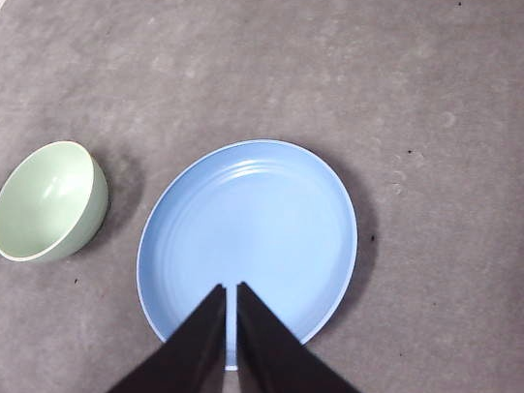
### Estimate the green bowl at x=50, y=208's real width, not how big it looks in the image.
13.3 centimeters

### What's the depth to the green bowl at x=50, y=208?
52.0 centimeters

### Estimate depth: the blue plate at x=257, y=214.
39.5 centimeters

